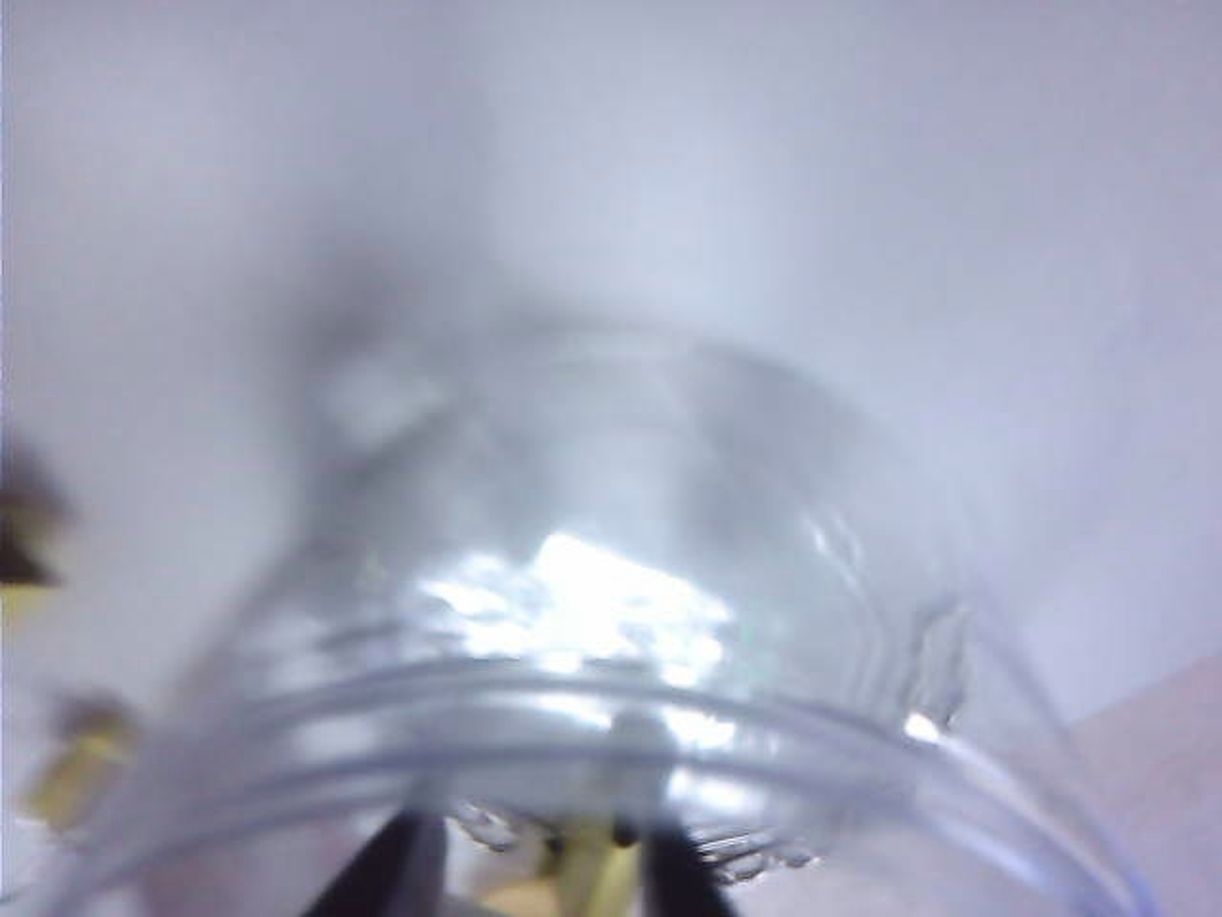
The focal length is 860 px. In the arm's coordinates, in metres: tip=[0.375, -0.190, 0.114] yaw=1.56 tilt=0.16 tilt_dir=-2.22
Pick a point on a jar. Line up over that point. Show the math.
Jar: at (631, 631)
Where the gripper would land: (591, 642)
Gap right in the picture ≈ 0.006 m
Gap up in the picture ≈ 0.002 m
Picture right, in the arm's axes = (cos(yaw), sin(yaw)) = (cos(1.56), sin(1.56)) = (0.011, 1.000)
Picture up, in the arm's axes = (-sin(yaw), cos(yaw)) = (-1.000, 0.011)
Move = gap right * picture right + gap up * picture up = 0.006 * (0.011, 1.000) + 0.002 * (-1.000, 0.011) = (-0.002, 0.006) m
New position = tip + move = (0.375, -0.190) + (-0.002, 0.006) = (0.373, -0.184) m
Distance to move = sqrt((-0.002)^2 + 0.006^2) = 0.006 m
Lined up already (within 0.02 m)? 0.006 < 0.02, so yes
